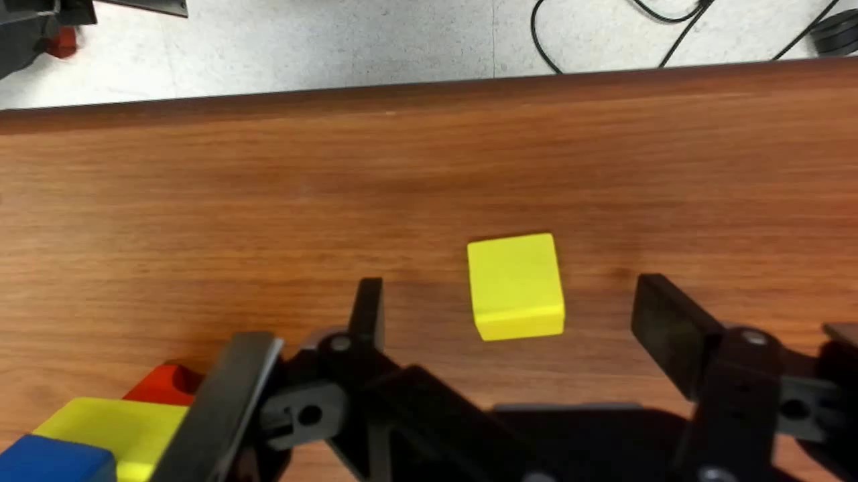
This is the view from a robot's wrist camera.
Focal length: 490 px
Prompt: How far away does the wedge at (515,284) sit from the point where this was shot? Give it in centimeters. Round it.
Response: 17

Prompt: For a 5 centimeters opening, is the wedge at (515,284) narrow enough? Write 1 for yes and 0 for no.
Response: 1

